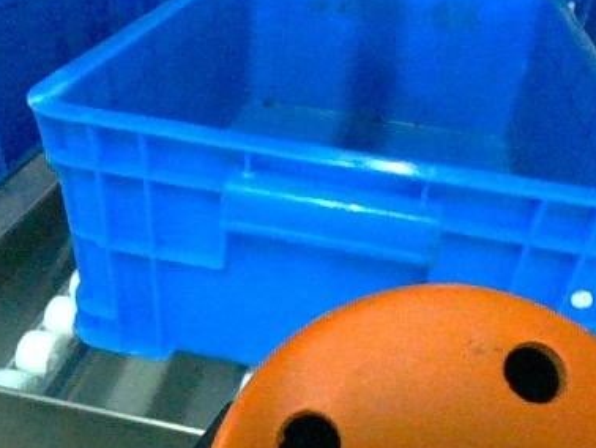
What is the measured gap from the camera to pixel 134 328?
14.59 inches

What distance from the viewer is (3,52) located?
54.1 cm

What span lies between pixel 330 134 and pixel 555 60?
0.793ft

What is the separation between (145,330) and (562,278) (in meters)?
0.230

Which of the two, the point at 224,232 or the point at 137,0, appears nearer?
the point at 224,232

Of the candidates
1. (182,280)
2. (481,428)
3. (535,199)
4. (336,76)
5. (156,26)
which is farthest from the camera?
(336,76)

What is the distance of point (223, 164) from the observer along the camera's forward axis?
0.987 ft

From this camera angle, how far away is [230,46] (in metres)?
0.630

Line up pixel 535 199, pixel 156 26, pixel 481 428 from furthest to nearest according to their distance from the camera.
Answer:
pixel 156 26 → pixel 535 199 → pixel 481 428

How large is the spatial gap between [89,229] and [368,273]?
151mm

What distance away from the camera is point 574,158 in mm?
441

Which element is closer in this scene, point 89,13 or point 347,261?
point 347,261

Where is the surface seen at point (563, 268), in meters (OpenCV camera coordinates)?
(0.125, 0.021, 0.294)

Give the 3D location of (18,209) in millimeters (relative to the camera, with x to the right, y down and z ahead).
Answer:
(-224, -12, 507)

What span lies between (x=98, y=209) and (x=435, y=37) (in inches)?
17.54

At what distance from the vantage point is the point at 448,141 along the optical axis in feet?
2.261

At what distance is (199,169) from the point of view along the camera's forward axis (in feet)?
1.002

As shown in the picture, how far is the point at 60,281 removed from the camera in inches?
18.93

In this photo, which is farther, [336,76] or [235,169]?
[336,76]

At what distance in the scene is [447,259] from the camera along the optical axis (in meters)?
0.302

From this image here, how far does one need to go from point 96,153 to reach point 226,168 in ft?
0.215

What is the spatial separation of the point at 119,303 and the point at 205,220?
84 millimetres

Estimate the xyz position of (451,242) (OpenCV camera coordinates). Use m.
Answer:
(0.072, 0.009, 0.297)
